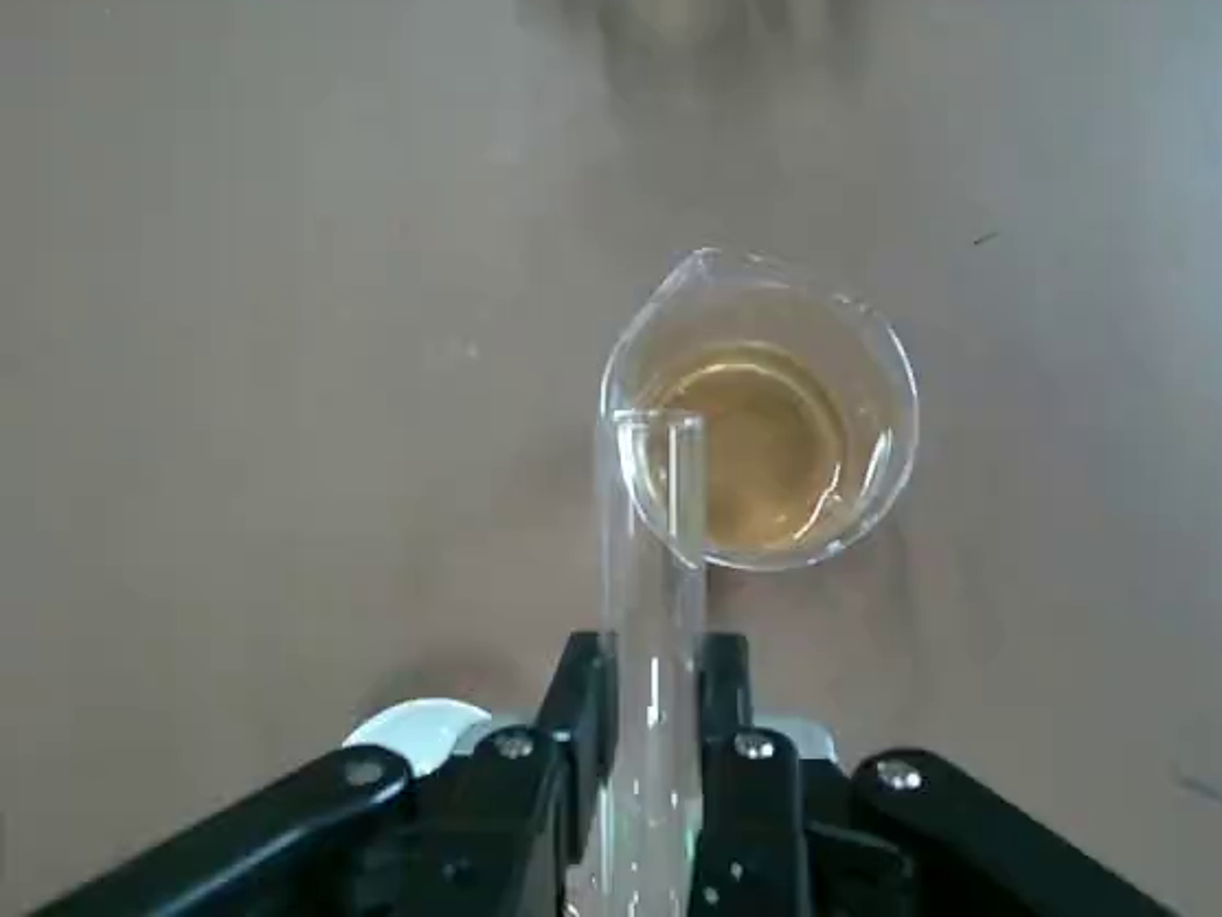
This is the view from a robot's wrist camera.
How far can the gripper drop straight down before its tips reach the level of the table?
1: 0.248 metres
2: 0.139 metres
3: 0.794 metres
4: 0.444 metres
2
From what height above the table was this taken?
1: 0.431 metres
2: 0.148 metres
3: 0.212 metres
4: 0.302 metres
4
